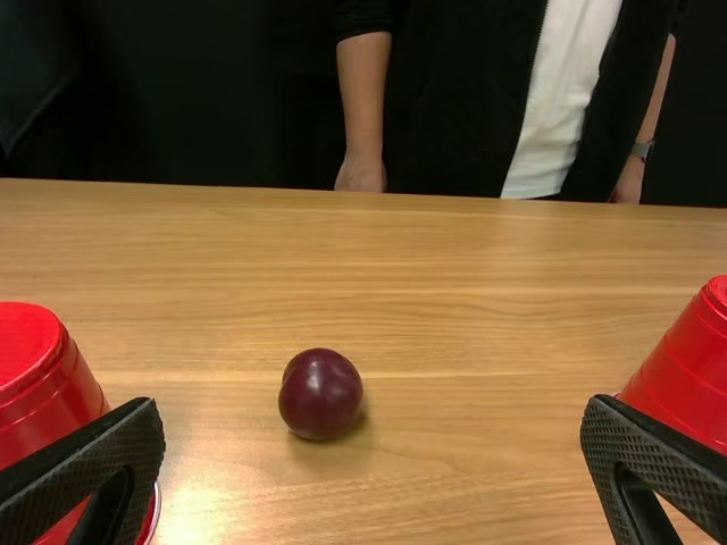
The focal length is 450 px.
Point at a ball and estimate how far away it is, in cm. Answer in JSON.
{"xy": [320, 393], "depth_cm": 25.0}
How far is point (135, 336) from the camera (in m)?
0.330
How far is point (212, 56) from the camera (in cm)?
58.8
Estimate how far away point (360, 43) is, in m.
0.587
